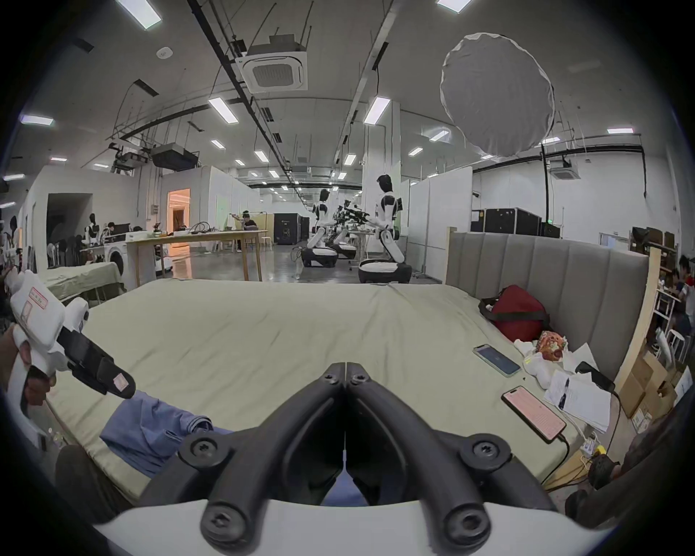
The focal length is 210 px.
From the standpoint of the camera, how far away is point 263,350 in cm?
47.7

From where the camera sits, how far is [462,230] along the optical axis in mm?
2496

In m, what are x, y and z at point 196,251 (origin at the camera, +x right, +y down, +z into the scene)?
(-5.161, -0.902, 5.770)

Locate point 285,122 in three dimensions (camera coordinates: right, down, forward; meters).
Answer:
(-2.310, -5.737, 5.940)

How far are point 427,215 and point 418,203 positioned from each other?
1.388 feet

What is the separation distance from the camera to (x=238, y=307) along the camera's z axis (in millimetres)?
746

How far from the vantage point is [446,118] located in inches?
201.75

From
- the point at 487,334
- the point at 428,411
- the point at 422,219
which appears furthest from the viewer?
the point at 422,219

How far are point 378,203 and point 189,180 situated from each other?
6.92m

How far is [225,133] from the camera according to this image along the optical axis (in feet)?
18.01

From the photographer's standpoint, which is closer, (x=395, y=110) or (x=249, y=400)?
(x=249, y=400)

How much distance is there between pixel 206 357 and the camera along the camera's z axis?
40.6 cm

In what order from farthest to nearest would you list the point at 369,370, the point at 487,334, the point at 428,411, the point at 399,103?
the point at 399,103, the point at 487,334, the point at 369,370, the point at 428,411

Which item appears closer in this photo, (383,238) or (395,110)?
(383,238)

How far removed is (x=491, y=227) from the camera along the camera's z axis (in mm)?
3594

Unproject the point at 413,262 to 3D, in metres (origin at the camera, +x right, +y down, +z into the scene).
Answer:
(1.274, -0.302, 3.863)

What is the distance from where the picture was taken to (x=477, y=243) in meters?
0.91

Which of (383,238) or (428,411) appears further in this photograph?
(383,238)

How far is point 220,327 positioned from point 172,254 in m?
6.94

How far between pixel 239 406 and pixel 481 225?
5.02m

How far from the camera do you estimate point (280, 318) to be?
2.215 ft

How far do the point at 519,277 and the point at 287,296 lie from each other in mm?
1006

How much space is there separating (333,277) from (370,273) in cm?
91.6
